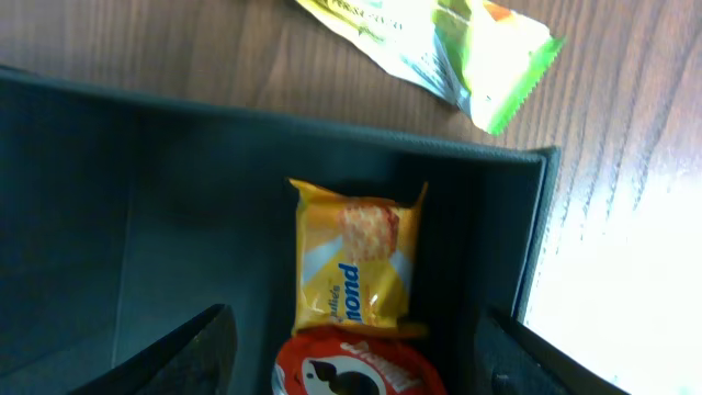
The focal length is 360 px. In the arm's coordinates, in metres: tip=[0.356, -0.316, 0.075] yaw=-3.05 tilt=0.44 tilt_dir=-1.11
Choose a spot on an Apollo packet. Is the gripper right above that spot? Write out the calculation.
Apollo packet: at (464, 47)
Going straight down, the gripper lands at: (373, 273)
Gap right in the picture ≈ 0.035 m
Gap up in the picture ≈ 0.090 m
Picture right, in the arm's axes = (cos(yaw), sin(yaw)) = (cos(-3.05), sin(-3.05)) = (-0.996, -0.091)
Picture up, in the arm's axes = (-sin(yaw), cos(yaw)) = (0.091, -0.996)
Move = gap right × picture right + gap up × picture up = 0.035 × (-0.996, -0.091) + 0.090 × (0.091, -0.996) = (-0.027, -0.093) m
New position = tip + move = (0.356, -0.316) + (-0.027, -0.093) = (0.329, -0.409) m
Length of the move = √((-0.027)² + (-0.093)²) = 0.097 m
Lined up (within 0.02 m)? 0.097 ≥ 0.02, so no
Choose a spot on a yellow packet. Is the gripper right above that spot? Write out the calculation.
Yellow packet: at (357, 230)
Going straight down, the gripper lands at: (373, 273)
Gap right in the picture ≈ -0.007 m
Gap up in the picture ≈ 0.017 m
Picture right, in the arm's axes = (cos(yaw), sin(yaw)) = (cos(-3.05), sin(-3.05)) = (-0.996, -0.091)
Picture up, in the arm's axes = (-sin(yaw), cos(yaw)) = (0.091, -0.996)
Move = gap right × picture right + gap up × picture up = -0.007 × (-0.996, -0.091) + 0.017 × (0.091, -0.996) = (0.009, -0.016) m
New position = tip + move = (0.356, -0.316) + (0.009, -0.016) = (0.365, -0.332) m
Length of the move = √(0.009² + (-0.016)²) = 0.018 m
Lined up (within 0.02 m)? 0.018 < 0.02, so yes
